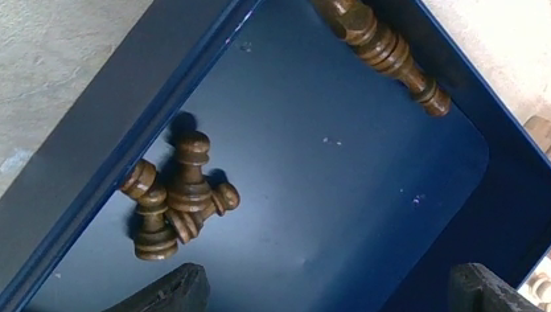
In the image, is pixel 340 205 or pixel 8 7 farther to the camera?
pixel 340 205

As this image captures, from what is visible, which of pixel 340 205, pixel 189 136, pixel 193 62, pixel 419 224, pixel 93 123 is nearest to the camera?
pixel 193 62

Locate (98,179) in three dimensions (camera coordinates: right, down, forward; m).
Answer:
(-0.044, 0.006, 0.154)

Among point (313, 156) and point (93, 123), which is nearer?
point (93, 123)

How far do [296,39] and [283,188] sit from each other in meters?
0.06

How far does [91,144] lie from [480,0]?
174 mm

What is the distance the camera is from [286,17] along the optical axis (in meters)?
0.21

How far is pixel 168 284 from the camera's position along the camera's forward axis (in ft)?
0.41

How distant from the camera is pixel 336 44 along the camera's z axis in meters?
0.22

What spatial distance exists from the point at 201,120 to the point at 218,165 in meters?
0.02

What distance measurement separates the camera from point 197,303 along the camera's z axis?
13.9 cm

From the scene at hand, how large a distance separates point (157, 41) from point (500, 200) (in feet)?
0.61

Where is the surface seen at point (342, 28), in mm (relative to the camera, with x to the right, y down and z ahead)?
(25, -46, 205)

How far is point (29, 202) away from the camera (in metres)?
0.18

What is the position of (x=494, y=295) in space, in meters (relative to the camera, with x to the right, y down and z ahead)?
(0.044, 0.028, 0.109)

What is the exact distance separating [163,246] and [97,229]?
0.080 ft

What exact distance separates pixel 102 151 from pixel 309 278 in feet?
0.45

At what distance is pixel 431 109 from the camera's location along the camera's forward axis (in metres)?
0.24

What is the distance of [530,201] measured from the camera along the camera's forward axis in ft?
0.84

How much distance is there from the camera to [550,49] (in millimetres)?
273

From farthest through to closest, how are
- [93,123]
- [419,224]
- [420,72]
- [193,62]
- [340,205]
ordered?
[419,224] → [340,205] → [420,72] → [93,123] → [193,62]

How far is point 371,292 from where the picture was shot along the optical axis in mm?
287

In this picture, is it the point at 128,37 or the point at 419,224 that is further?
the point at 419,224
